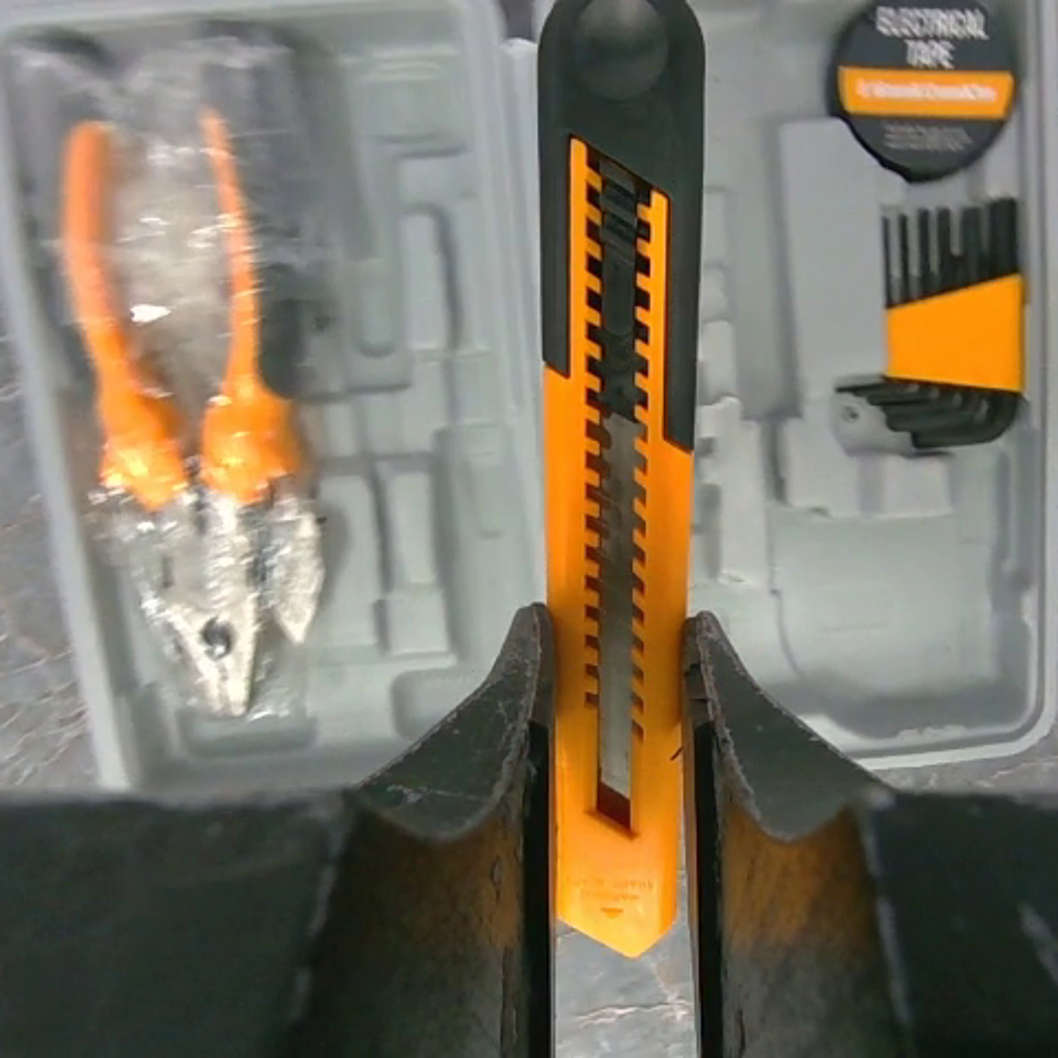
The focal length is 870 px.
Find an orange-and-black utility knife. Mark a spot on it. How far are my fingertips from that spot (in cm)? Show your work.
Where the fingertips would meet: pixel (625, 634), depth: about 14.9 cm
Orange-and-black utility knife: pixel (620, 60), depth: about 12.4 cm
Ahead = object depth - fingertip depth = 12.4 - 14.9 = -2.5 cm
Right of the fingertips: about 0.0 cm
Down from the fingertips: about -8.5 cm
Total distance = sqrt(ahead^2 + right^2 + down^2) = sqrt((-2.5)^2 + 0.0^2 + (-8.5)^2) = 8.9 cm
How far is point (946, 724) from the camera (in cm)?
24.4
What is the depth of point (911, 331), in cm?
21.8
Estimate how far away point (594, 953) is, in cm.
25.9
